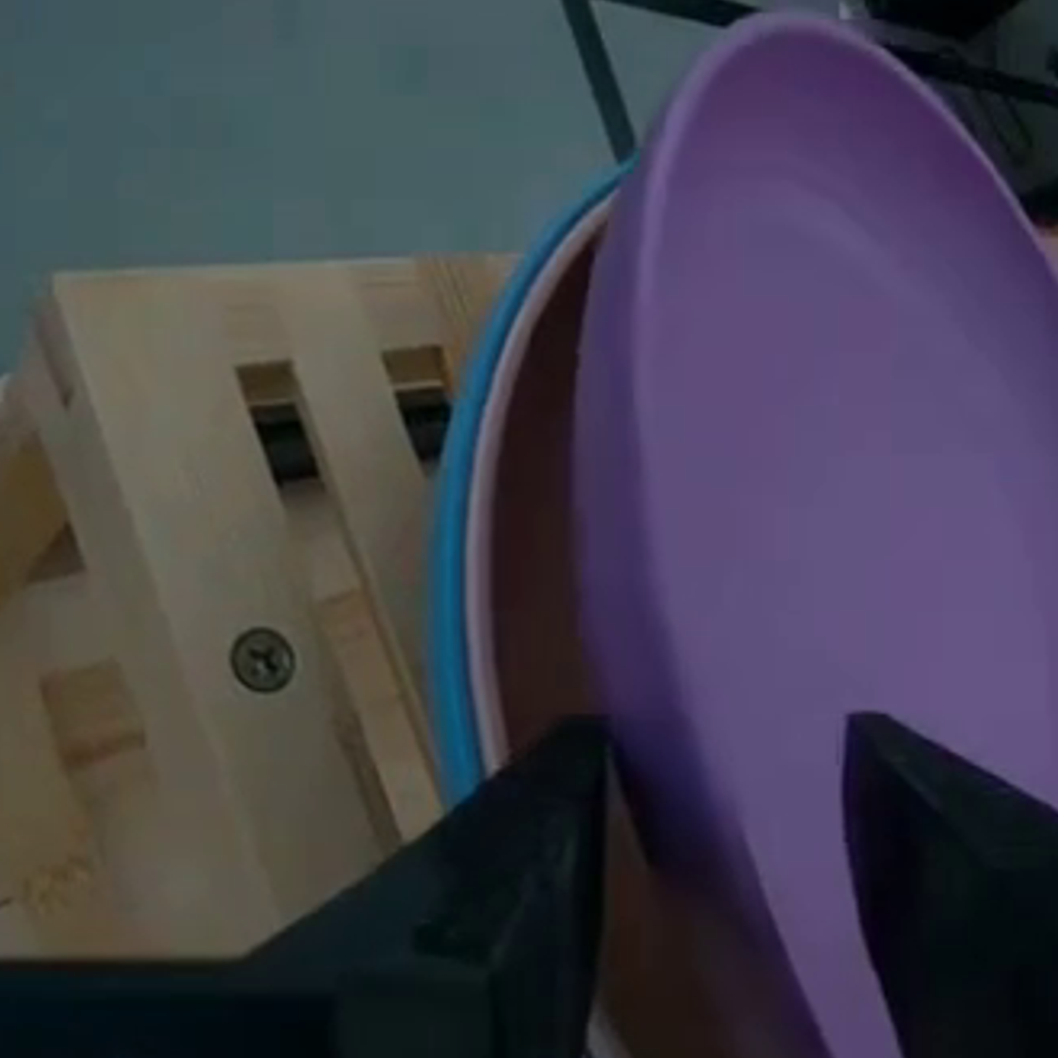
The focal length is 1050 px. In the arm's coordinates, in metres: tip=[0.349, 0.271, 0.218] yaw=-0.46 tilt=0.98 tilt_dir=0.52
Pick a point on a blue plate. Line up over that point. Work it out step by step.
Blue plate: at (448, 606)
Spot straight below the gripper: (133, 924)
Error right in the picture ≈ -0.026 m (measured in the arm's xy plane; from this camera angle, the point appears right of the landing spot)
Error up in the picture ≈ 0.017 m
Picture right, in the arm's axes = (cos(yaw), sin(yaw)) = (cos(-0.46), sin(-0.46)) = (0.896, -0.444)
Picture up, in the arm's axes = (-sin(yaw), cos(yaw)) = (0.444, 0.896)
Move = error right · picture right + error up · picture up = -0.026 · (0.896, -0.444) + 0.017 · (0.444, 0.896) = (-0.016, 0.027) m
Target = tip + move = (0.349, 0.271) + (-0.016, 0.027) = (0.333, 0.298) m
Length of the move = √((-0.016)² + 0.027²) = 0.031 m
Lined up before the move (within 0.02 m)? 0.031 ≥ 0.02, so no
